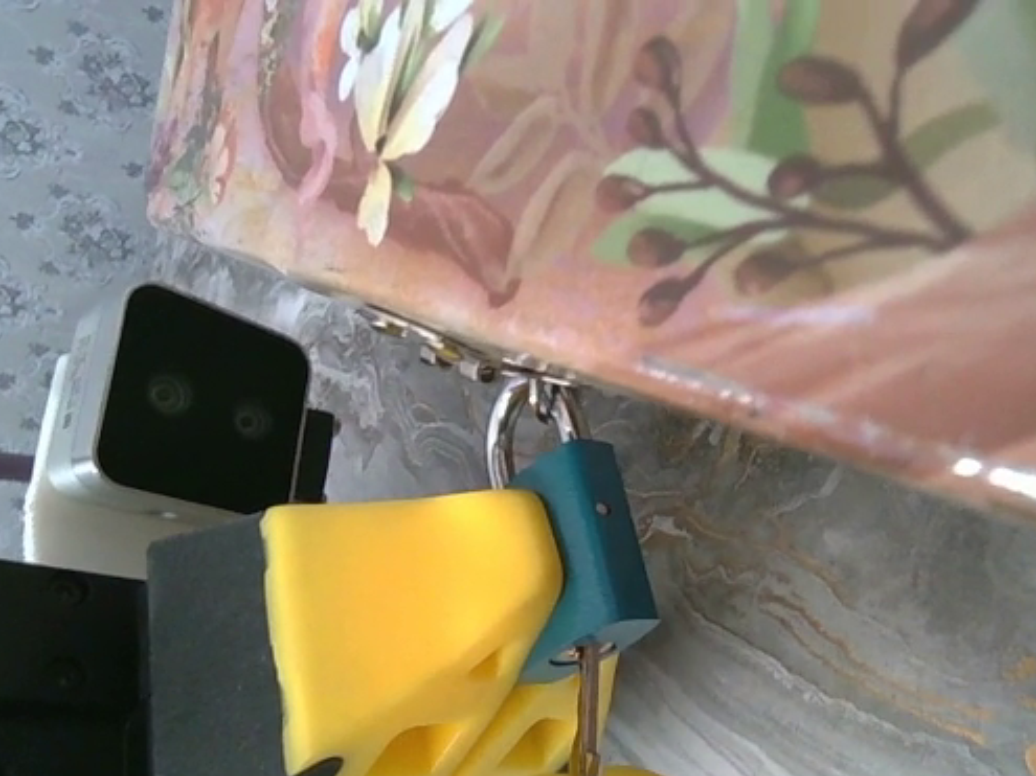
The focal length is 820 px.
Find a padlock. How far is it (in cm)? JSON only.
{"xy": [591, 549], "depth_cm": 9.7}
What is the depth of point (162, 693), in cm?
11.5
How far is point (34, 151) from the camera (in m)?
0.58
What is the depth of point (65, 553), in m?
0.16
